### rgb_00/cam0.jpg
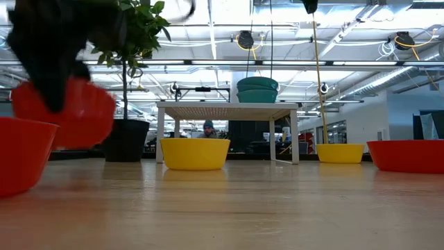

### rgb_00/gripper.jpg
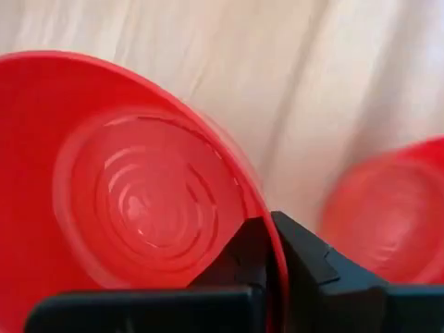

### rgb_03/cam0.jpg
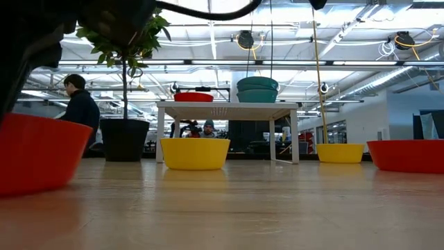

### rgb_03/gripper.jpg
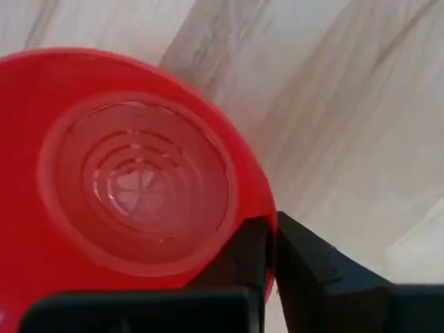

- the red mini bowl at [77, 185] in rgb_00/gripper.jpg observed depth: 0.14 metres
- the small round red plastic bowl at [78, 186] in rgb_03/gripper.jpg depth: 0.14 metres
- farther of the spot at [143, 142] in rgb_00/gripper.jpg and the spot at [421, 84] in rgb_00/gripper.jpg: the spot at [421, 84] in rgb_00/gripper.jpg
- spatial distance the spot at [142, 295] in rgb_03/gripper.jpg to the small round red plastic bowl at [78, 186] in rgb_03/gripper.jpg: 0.12 metres
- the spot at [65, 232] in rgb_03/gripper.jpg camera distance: 0.14 metres
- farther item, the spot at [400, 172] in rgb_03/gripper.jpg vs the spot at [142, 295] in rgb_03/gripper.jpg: the spot at [400, 172] in rgb_03/gripper.jpg
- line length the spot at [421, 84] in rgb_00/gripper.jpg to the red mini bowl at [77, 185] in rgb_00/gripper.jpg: 0.21 metres
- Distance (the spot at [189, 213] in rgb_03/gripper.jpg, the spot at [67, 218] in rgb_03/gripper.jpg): 0.05 metres
